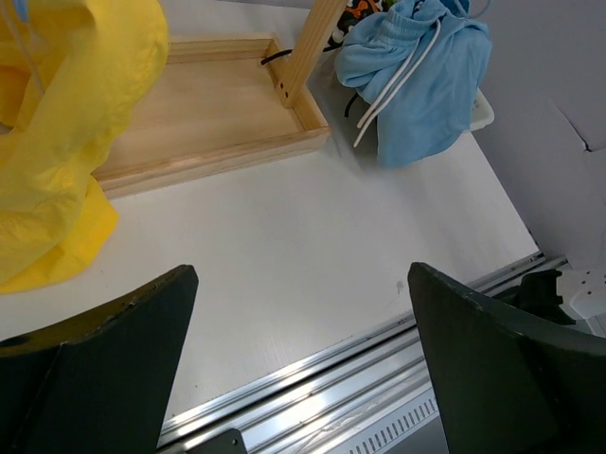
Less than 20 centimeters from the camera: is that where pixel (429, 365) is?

Yes.

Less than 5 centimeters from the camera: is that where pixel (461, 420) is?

No.

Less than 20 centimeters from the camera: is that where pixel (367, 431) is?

No.

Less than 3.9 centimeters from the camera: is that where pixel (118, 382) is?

No.

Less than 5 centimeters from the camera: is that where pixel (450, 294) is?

No.

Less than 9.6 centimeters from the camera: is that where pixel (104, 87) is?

No.

